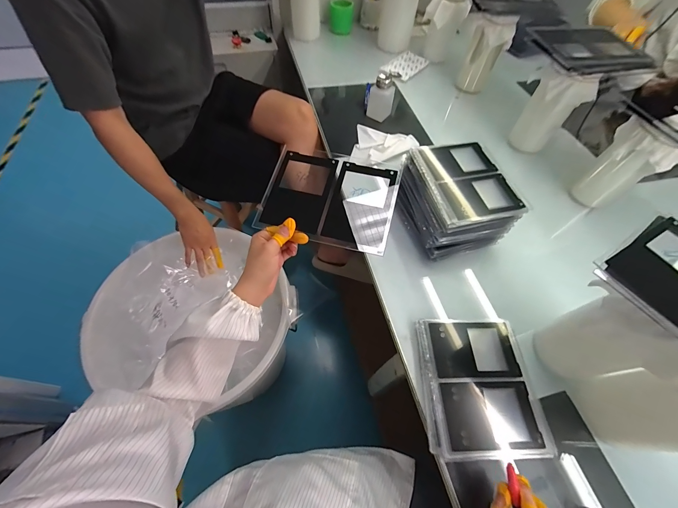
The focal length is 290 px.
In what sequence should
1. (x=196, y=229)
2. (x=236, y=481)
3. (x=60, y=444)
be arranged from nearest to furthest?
(x=60, y=444) < (x=236, y=481) < (x=196, y=229)

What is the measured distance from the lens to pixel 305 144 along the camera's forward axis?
0.81 metres

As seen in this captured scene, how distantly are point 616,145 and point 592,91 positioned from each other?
0.15 metres

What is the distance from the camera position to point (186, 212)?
74.8cm

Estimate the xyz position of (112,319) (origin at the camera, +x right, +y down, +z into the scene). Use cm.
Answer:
(-61.1, 17.7, 77.8)

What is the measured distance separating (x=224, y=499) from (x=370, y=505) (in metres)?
0.22

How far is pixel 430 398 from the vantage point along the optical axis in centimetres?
45.1

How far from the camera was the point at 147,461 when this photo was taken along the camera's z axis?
26.6 centimetres

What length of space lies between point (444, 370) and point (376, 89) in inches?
27.38

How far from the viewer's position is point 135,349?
0.78 meters

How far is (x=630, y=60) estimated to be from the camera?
0.58 m

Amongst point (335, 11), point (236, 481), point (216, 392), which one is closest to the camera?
point (216, 392)

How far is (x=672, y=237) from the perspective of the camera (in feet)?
1.12

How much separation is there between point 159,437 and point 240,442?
0.88 meters

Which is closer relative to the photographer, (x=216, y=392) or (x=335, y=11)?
(x=216, y=392)

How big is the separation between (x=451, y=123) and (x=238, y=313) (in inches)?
40.72

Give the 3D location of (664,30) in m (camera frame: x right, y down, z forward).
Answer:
(1.011, -0.693, 0.895)

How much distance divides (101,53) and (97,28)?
1.80 inches

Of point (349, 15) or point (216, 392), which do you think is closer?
point (216, 392)

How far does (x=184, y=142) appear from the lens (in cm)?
79.8

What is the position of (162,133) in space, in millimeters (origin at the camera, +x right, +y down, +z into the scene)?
(-471, -322, 769)

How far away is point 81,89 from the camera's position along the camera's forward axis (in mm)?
566

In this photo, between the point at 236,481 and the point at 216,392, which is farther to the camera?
the point at 236,481
